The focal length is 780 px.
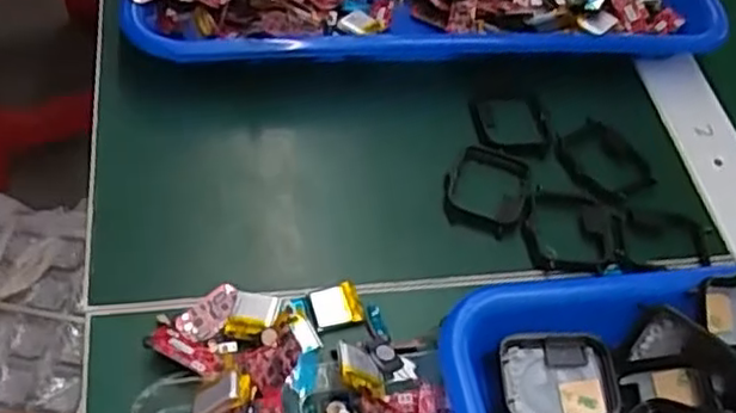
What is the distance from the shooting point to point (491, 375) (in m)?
0.288

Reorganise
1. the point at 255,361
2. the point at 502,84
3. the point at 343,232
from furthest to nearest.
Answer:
the point at 502,84, the point at 343,232, the point at 255,361

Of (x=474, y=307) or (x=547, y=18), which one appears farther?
(x=547, y=18)

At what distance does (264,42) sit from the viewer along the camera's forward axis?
0.373 meters

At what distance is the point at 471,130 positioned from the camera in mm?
386

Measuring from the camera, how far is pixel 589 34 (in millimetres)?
411

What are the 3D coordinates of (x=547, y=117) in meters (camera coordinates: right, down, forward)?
(0.093, -0.046, 0.401)

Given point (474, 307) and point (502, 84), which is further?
point (502, 84)

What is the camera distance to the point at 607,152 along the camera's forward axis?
391 mm

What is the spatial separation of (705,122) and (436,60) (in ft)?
0.490

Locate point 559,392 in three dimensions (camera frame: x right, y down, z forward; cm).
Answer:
(7.1, 6.9, 28.9)

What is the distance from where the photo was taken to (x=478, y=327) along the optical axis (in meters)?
0.287

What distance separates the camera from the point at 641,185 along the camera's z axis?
0.377 metres

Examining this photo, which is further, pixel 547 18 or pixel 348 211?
pixel 547 18

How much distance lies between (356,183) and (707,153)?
0.631 ft

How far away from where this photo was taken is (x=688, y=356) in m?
0.287

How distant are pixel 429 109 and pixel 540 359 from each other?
0.147 meters

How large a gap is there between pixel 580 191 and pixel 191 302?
0.189 m

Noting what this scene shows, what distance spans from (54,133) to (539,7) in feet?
3.555

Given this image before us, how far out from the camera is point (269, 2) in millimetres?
395

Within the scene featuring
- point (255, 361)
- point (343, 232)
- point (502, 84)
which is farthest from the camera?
point (502, 84)

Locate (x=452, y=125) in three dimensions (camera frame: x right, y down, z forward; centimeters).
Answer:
(4.1, -3.9, 38.1)

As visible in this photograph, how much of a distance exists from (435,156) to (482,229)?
0.138 feet
